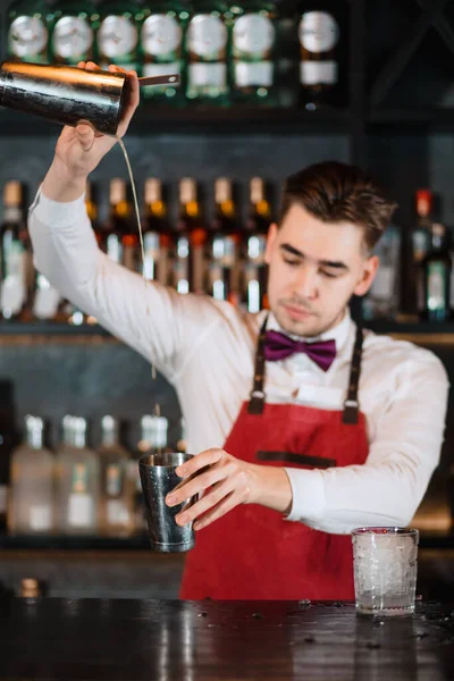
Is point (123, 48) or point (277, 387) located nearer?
point (277, 387)

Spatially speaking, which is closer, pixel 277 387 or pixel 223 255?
pixel 277 387

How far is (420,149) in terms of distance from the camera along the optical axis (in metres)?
2.83

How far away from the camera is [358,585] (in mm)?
1309

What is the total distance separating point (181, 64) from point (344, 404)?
3.61ft

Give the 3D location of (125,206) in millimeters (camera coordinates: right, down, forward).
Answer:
(-274, -362, 2752)

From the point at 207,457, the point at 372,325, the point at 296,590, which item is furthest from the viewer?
the point at 372,325

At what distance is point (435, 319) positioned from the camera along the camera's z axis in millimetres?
2588

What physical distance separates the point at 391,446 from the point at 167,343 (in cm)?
50

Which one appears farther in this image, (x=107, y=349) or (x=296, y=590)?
(x=107, y=349)

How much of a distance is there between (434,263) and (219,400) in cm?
87

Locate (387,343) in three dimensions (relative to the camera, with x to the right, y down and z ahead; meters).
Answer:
(0.33, 0.01, 2.09)

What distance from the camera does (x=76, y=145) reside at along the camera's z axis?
1589mm

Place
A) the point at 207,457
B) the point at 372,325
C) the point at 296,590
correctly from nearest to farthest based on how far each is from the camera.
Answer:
the point at 207,457, the point at 296,590, the point at 372,325

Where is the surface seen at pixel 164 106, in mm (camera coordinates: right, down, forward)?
(-157, -584, 2547)

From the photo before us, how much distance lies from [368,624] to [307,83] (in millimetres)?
1634

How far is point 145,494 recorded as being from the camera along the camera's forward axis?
4.26 ft

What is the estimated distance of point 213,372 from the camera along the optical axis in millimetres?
2020

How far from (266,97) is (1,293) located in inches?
33.1

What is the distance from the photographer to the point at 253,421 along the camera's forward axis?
193cm

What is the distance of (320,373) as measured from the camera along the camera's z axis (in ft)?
6.65

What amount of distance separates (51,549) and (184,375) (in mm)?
717

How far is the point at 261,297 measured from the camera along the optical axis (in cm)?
261
